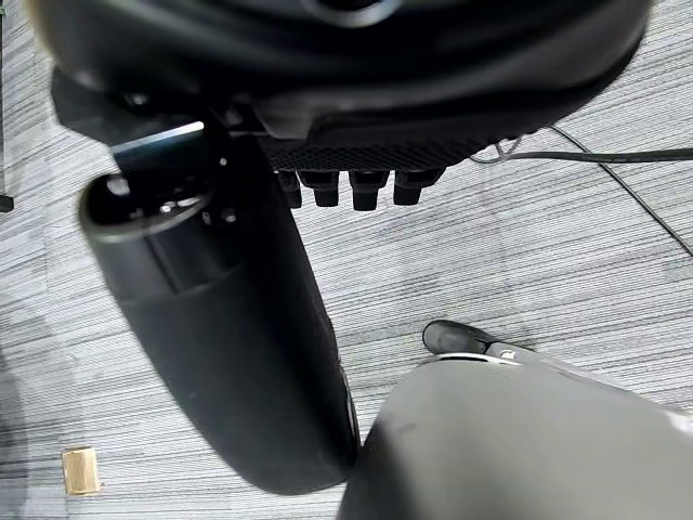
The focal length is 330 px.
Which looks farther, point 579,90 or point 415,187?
point 415,187

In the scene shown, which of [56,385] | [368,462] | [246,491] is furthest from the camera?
[56,385]

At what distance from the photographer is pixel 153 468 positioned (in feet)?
2.468

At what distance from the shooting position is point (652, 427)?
11.0cm

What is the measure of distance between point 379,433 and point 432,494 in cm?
2.1

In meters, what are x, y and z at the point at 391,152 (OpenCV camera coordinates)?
(0.011, -0.027, 0.075)

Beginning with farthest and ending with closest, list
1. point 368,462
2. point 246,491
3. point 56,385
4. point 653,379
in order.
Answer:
point 56,385 > point 246,491 > point 653,379 > point 368,462

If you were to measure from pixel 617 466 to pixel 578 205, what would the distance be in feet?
1.906

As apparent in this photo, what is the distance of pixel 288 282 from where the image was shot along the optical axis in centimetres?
7.4

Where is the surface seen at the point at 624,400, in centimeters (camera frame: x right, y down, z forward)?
(11.2, 5.2, 13.0)

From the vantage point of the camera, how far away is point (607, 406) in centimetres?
12.4

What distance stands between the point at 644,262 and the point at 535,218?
0.176 meters

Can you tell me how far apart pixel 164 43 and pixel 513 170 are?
0.645 meters

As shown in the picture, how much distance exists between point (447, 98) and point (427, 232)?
1.892ft

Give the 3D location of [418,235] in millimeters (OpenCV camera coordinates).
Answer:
(140, -66, 621)

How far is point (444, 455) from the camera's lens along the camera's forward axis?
100 mm

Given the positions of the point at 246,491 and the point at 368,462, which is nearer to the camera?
the point at 368,462

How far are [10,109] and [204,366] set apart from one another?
5.542 ft

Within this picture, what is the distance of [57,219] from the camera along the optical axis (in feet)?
3.159

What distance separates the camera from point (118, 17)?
45mm

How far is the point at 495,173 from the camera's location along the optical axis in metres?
0.591

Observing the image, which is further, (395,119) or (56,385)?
(56,385)

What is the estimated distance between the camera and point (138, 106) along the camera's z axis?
0.056 meters
